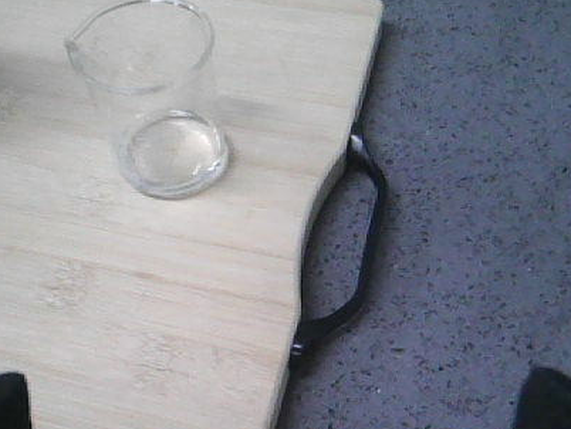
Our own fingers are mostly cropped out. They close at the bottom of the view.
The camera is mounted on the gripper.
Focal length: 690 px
In order to align with the black handle at (374, 230), should the arm translate left or right? Answer: right
Give the along-axis distance from the fingertip plane to the black handle at (374, 230). Answer: 15.2 cm
